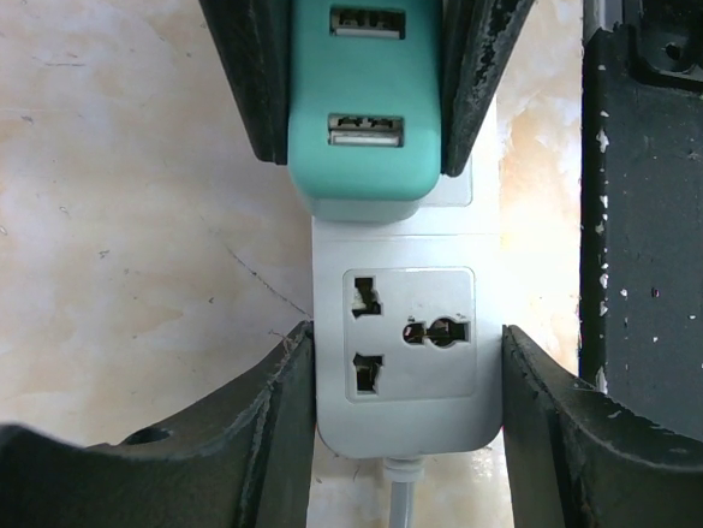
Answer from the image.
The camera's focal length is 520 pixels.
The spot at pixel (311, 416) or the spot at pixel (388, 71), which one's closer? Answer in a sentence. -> It's the spot at pixel (388, 71).
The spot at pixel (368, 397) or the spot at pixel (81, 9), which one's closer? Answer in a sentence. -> It's the spot at pixel (368, 397).
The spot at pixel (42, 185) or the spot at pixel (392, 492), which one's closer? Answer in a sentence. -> It's the spot at pixel (392, 492).
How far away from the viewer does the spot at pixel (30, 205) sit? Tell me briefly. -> Looks like 6.7 inches.
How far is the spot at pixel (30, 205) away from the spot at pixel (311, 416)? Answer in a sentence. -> My estimate is 4.4 inches.
